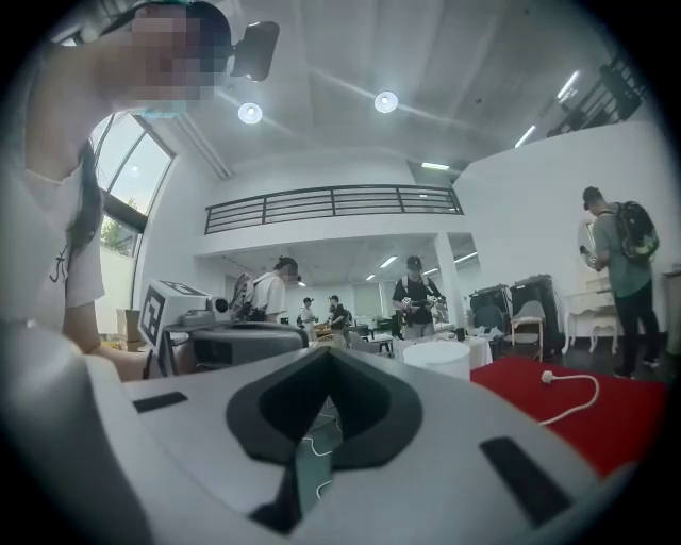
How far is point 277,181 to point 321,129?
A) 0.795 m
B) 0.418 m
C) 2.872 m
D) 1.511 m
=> D) 1.511 m
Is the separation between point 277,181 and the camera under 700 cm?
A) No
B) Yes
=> B) Yes
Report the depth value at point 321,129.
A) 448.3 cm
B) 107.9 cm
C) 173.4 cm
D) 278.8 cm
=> D) 278.8 cm
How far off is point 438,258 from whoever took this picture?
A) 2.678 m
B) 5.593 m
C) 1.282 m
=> A) 2.678 m
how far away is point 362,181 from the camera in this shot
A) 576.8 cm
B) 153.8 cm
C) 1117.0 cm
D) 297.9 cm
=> D) 297.9 cm
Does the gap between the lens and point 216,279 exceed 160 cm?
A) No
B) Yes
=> B) Yes
